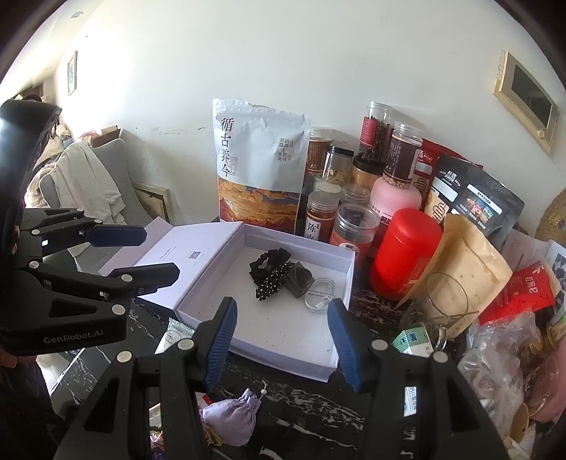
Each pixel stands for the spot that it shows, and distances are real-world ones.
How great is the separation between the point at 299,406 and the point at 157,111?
3.268 ft

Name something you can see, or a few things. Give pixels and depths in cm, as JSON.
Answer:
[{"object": "small lilac drawstring pouch", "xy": [232, 419], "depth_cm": 18.5}]

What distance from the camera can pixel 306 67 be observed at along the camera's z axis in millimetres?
396

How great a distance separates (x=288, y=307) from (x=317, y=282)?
0.245 ft

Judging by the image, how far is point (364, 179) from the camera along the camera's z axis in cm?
43.8

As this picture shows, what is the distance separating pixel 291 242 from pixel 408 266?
0.725 ft

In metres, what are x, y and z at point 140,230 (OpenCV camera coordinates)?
(-0.125, -0.013, 0.164)

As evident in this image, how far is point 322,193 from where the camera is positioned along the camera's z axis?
1.380 ft

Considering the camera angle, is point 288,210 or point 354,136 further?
point 354,136

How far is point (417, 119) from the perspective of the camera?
1.169ft

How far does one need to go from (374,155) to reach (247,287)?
384 millimetres

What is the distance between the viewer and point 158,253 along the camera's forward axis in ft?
1.358

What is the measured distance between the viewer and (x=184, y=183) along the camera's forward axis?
79.7 centimetres

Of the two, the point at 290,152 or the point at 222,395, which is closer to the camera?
the point at 222,395

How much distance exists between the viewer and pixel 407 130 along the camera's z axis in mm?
296

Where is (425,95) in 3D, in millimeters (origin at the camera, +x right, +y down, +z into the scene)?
(317, -331, 315)

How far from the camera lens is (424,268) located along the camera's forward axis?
30.0 cm

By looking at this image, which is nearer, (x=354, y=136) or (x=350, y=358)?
(x=350, y=358)
